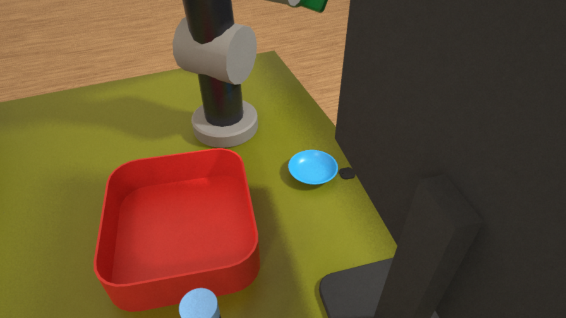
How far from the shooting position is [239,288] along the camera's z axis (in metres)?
0.565

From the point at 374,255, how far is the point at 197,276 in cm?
27.3

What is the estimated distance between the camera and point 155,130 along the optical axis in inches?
33.21

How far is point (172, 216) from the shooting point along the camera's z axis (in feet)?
2.187

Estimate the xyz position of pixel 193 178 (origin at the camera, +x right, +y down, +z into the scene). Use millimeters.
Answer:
(-166, 36, 730)

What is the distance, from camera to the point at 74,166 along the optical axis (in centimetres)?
76.2

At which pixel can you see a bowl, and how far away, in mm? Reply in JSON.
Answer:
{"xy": [313, 167], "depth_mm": 753}

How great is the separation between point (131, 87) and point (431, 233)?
0.842 meters

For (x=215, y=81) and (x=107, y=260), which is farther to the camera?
(x=215, y=81)

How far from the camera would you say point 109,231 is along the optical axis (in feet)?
1.982

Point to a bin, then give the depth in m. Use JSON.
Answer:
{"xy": [176, 229], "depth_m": 0.647}

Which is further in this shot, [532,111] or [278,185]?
[278,185]

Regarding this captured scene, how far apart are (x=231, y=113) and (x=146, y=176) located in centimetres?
20.4

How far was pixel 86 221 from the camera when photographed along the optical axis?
66.4 cm

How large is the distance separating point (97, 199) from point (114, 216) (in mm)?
83

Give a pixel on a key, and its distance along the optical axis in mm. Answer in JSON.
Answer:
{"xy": [347, 173], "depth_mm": 743}

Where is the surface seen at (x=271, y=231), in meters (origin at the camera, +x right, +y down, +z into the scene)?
(-0.019, 0.119, 0.647)

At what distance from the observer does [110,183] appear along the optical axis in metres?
0.645

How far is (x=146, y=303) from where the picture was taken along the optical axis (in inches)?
21.17

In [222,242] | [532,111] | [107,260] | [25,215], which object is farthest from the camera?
[25,215]
